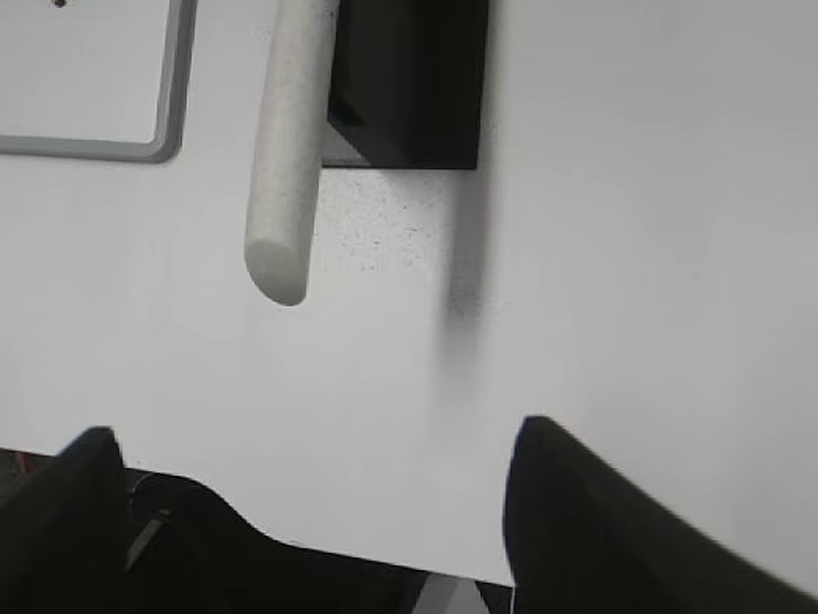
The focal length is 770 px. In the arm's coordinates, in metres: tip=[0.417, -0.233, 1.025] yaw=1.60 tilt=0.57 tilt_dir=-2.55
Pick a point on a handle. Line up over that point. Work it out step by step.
Handle: at (297, 88)
Where the gripper would land: (482, 397)
Gap right in the image: about -0.038 m
Gap up in the image: about 0.098 m
Image right, in the arm's axes = (cos(yaw), sin(yaw)) = (cos(1.60), sin(1.60)) = (-0.029, 1.000)
Image up, in the arm's axes = (-sin(yaw), cos(yaw)) = (-1.000, -0.029)
Move = gap right * image right + gap up * image up = -0.038 * (-0.029, 1.000) + 0.098 * (-1.000, -0.029) = (-0.097, -0.041) m
Goal = tip + move = (0.417, -0.233) + (-0.097, -0.041) = (0.320, -0.274) m
Length of the move = sqrt((-0.097)^2 + (-0.041)^2) = 0.105 m
Lined up to begin with (within 0.02 m)? 0.105 >= 0.02, so no
